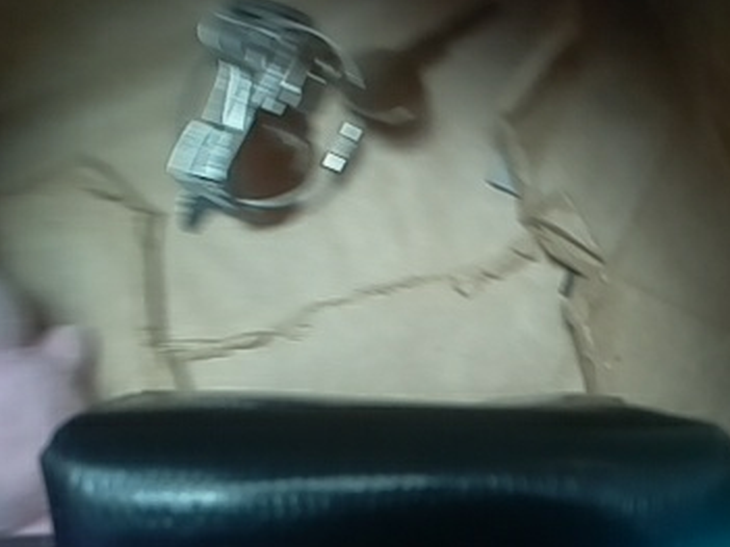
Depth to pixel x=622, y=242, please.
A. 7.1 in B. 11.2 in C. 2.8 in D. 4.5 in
A
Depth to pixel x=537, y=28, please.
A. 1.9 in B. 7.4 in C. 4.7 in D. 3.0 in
B
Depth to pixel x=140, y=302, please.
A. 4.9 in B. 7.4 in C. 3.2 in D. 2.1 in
B
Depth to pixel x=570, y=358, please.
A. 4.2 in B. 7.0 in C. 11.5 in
B
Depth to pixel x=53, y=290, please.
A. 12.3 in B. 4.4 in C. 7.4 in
C
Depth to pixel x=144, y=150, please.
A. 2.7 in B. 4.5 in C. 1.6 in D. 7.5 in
D
